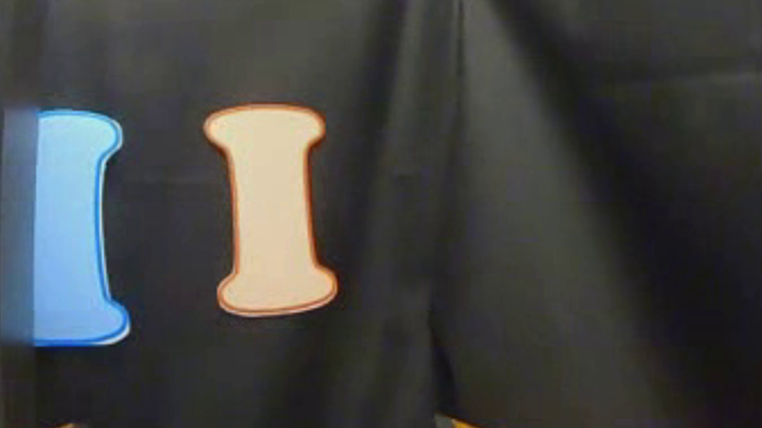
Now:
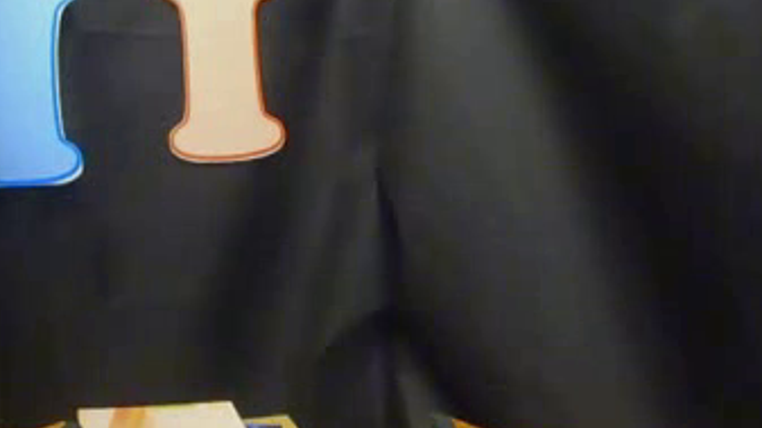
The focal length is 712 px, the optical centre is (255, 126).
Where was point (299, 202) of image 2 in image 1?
[348, 348]
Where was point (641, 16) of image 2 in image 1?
[717, 168]
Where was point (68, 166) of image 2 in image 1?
[114, 326]
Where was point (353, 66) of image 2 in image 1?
[404, 206]
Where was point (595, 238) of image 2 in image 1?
[660, 390]
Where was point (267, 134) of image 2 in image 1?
[319, 286]
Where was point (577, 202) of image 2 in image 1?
[642, 353]
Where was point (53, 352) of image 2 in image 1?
out of view
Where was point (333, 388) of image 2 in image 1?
out of view
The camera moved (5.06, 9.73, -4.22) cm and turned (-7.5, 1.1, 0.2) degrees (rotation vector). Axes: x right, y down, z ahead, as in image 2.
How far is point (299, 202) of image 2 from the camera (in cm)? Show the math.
Match in image 1: (348, 348)
Lens distortion: too large to triangulate
Depth ≈ 102.7 cm
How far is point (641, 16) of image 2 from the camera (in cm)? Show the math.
Match in image 1: (717, 168)
Lens distortion: too large to triangulate
Depth ≈ 66.7 cm
